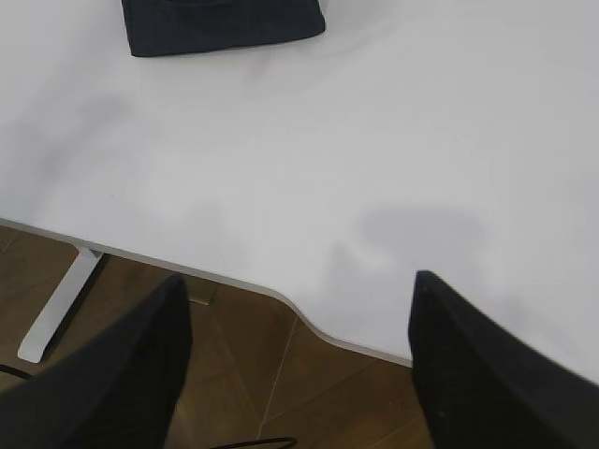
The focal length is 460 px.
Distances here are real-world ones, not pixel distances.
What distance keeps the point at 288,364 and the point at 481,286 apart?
75.4cm

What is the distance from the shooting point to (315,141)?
1.517 feet

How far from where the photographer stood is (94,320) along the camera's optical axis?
1.133m

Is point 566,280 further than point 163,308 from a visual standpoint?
Yes

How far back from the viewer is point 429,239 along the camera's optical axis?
1.284ft

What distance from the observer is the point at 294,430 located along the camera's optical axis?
96.4 cm

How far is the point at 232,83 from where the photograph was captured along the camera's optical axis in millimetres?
520

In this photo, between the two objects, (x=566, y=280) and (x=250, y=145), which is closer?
(x=566, y=280)

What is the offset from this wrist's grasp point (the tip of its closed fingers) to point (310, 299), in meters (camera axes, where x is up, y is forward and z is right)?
(-0.048, 0.245, 0.008)

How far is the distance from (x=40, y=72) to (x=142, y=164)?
0.212 m

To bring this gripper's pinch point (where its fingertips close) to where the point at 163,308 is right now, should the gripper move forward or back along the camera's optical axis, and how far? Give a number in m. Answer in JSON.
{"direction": "back", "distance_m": 0.024}

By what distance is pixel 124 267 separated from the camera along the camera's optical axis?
1212 mm

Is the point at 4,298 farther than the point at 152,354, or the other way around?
the point at 4,298

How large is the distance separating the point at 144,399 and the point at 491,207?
378 millimetres

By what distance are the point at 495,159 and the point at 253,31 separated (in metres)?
0.297

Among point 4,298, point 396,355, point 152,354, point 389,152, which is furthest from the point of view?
point 4,298

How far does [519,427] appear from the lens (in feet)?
0.211

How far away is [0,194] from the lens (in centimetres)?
43.9

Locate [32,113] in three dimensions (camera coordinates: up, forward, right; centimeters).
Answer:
(10.2, 50.5, -29.3)

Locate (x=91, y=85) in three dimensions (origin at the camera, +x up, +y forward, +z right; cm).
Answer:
(13.9, 52.8, -24.0)

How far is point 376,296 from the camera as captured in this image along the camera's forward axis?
1.197ft

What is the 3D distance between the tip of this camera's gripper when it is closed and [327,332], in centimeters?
24.1

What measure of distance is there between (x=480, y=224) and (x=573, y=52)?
272mm

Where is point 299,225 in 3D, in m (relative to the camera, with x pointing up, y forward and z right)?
(-0.016, 0.405, -0.001)

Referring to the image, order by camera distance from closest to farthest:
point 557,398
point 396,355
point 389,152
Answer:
1. point 557,398
2. point 396,355
3. point 389,152

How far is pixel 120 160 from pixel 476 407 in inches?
17.35

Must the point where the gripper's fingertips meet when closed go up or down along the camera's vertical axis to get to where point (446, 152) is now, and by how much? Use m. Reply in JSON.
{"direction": "up", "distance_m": 0.078}
